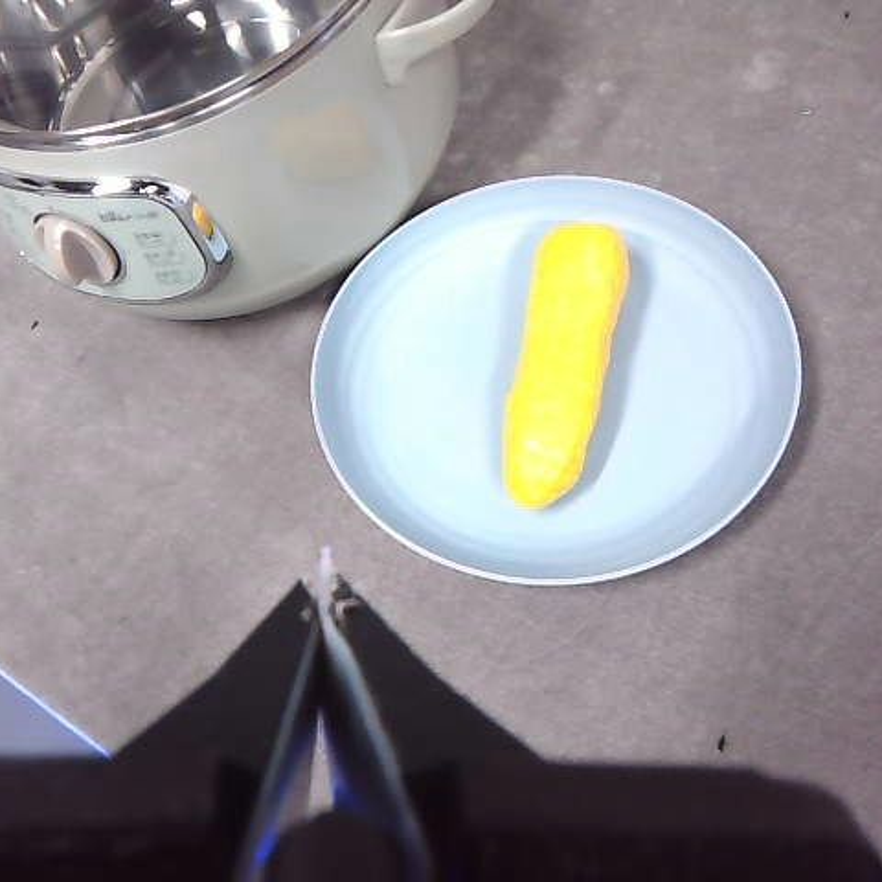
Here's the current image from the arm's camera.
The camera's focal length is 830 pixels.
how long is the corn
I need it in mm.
128 millimetres.
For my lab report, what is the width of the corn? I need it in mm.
36 millimetres.
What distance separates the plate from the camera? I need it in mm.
383 millimetres.
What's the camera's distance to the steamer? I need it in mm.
351 millimetres.
